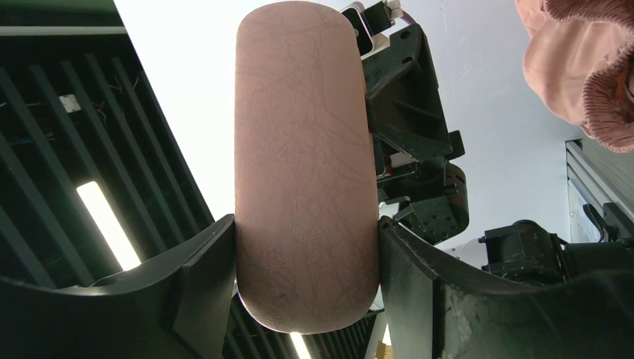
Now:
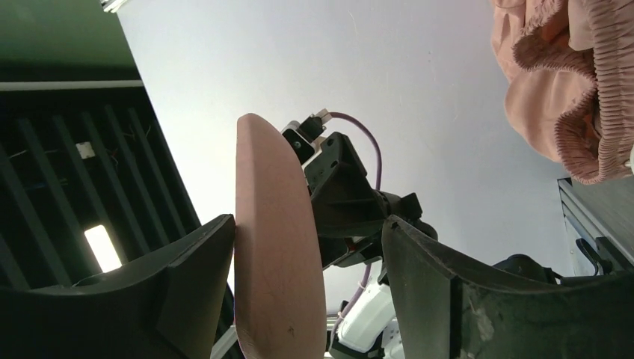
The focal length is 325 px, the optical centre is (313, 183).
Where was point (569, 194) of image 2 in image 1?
[577, 156]
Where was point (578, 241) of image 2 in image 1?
[585, 206]
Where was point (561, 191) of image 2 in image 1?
[568, 154]
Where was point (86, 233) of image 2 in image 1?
[78, 190]
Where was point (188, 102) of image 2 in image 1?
[177, 52]
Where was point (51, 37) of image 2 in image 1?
out of view
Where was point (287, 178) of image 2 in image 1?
moved
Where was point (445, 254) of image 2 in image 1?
on the gripper
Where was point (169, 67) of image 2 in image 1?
[153, 12]
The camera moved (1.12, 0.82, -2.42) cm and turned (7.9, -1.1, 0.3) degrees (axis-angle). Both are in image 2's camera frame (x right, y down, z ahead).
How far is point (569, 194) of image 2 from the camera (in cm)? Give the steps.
Same point in image 1: (577, 156)
Lens distortion: small
With the camera's turn undone = (577, 156) rotated by (-7.9, 1.1, -0.3) degrees = (587, 199)
Shift in x = 587 - 569 = 18 px
Pixels from centre = 587 - 313 = 274 px
Depth = (focal length * move right - pixels from centre * move ahead) / shift = (325 * 1.12 - 274 * (-2.42)) / 18 = (364 - (-663.08)) / 18 = 1027.08 / 18 = 57.1 cm
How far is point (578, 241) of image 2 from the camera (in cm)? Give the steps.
Same point in image 1: (585, 206)
Lens distortion: small
With the camera's turn undone = (585, 206) rotated by (-7.9, 1.1, -0.3) degrees = (602, 251)
Shift in x = 602 - 578 = 24 px
Pixels from centre = 602 - 313 = 289 px
Depth = (focal length * move right - pixels from centre * move ahead) / shift = (325 * 1.12 - 289 * (-2.42)) / 24 = (364 - (-699.38)) / 24 = 1063.38 / 24 = 44.3 cm
